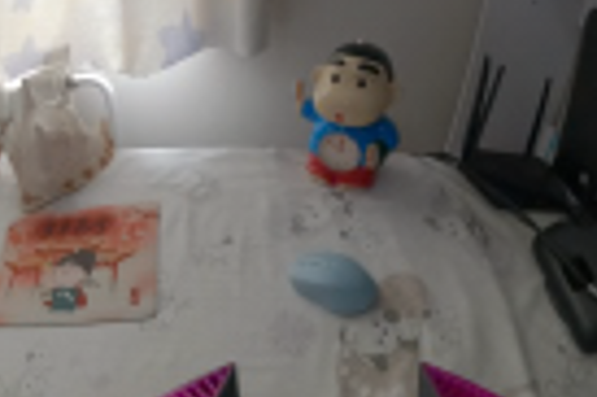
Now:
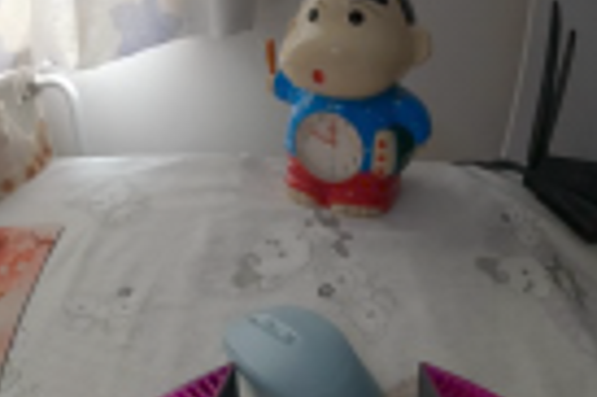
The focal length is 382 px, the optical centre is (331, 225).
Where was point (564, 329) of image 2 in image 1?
[473, 256]
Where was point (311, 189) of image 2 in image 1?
[325, 175]
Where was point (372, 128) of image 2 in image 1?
[366, 143]
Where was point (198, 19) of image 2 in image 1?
[220, 34]
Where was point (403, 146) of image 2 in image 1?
[382, 151]
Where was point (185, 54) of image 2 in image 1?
[210, 63]
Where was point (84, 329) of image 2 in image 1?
[210, 264]
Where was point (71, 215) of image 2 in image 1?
[161, 195]
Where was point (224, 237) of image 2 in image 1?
[278, 206]
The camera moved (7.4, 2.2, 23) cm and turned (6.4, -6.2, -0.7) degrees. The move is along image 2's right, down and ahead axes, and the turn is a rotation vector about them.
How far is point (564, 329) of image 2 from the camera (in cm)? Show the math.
Same point in image 1: (473, 256)
Lens distortion: too large to triangulate
Estimated depth ~ 24.0 cm
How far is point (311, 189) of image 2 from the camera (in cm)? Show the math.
Same point in image 1: (325, 175)
Lens distortion: small
Without the rotation = (325, 175) rotated by (-6.4, 6.2, 0.7) degrees = (367, 218)
Shift in x = 367 - 311 = 56 px
Pixels from centre = 367 - 331 = 36 px
Depth = (focal length * move right - pixels from centre * move ahead) / shift = (382 * 7.4 - 36 * 23) / 56 = (2826.8 - 828) / 56 = 1998.8 / 56 = 35.7 cm
